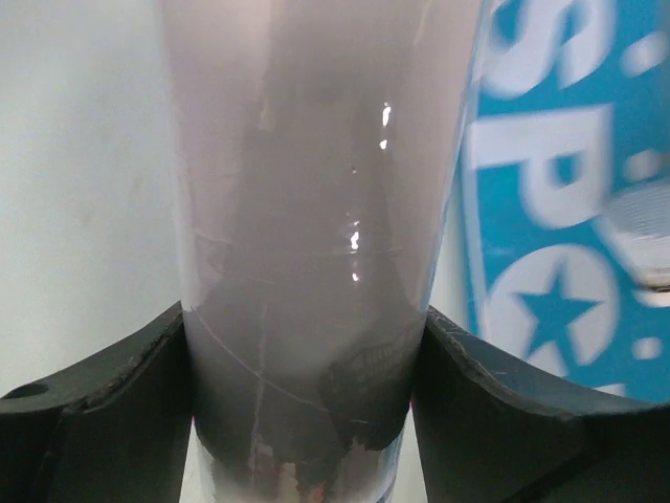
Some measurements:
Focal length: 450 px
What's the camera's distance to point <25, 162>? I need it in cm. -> Depth: 22.8 cm.
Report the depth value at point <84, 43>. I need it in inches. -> It's roughly 9.1 in from the lens.
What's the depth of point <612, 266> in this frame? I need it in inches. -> The camera is 12.3 in from point <612, 266>.
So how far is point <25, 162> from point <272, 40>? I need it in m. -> It comes to 0.214 m.
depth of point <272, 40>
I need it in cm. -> Its depth is about 7.9 cm.
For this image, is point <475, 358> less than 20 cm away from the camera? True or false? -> True
